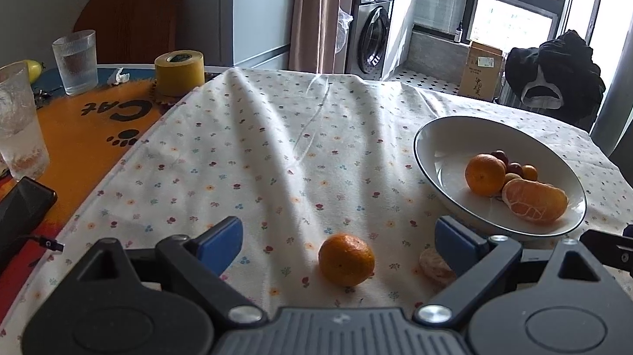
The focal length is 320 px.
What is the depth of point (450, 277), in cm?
21.8
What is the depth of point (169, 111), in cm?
37.9
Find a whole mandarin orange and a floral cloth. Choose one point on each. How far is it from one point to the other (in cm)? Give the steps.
Whole mandarin orange: at (347, 260), depth ≈ 20.6 cm
Floral cloth: at (311, 157), depth ≈ 35.0 cm
Gap in the image plane ≈ 7.1 cm
Depth gap = 35.0 − 20.6 = 14.4 cm
Total distance = √(gap in the image plane² + depth gap²) = √(7.1² + 14.4²) = 16.1 cm
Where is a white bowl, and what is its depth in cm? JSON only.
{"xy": [444, 146], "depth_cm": 35.8}
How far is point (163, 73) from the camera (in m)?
0.43
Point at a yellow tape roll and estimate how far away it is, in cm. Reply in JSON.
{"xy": [178, 69], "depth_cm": 42.6}
